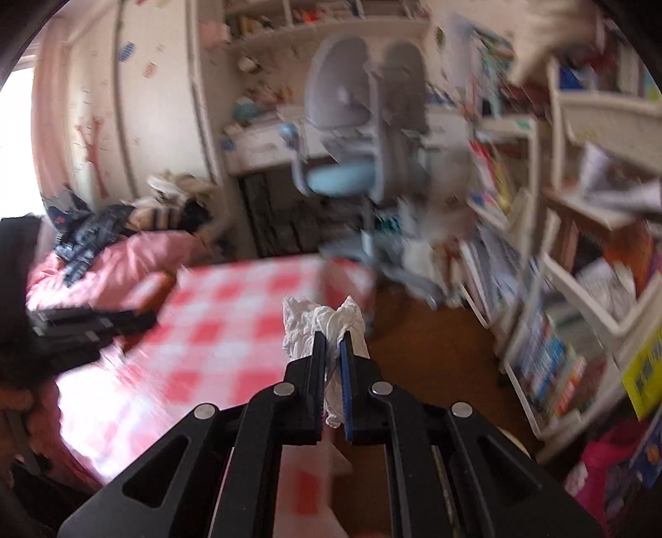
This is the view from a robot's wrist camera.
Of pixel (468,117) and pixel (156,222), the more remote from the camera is pixel (156,222).
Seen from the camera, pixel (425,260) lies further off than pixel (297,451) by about 70.2 cm.
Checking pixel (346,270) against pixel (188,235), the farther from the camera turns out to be pixel (188,235).
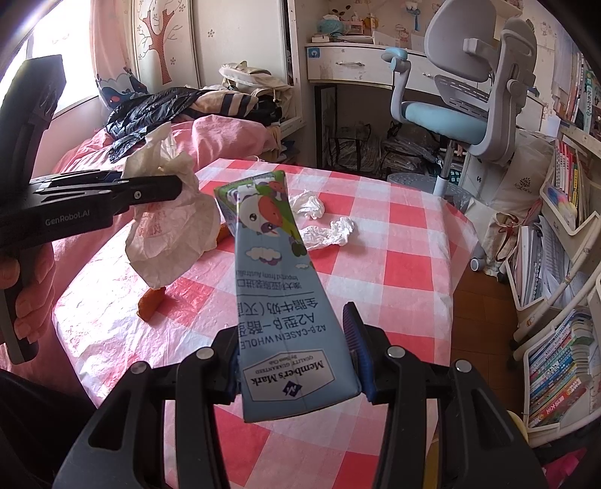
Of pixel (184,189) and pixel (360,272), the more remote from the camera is pixel (360,272).
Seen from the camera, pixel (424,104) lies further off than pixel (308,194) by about 17.4 cm.
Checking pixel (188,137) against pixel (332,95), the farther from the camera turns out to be pixel (332,95).
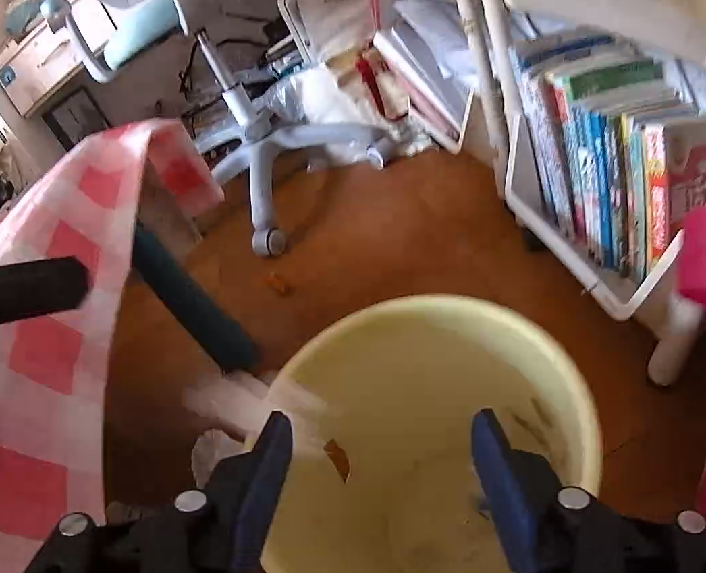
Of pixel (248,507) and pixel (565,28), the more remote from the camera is pixel (565,28).
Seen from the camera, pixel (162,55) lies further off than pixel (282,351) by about 68.2 cm.
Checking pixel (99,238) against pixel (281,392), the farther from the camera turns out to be pixel (99,238).
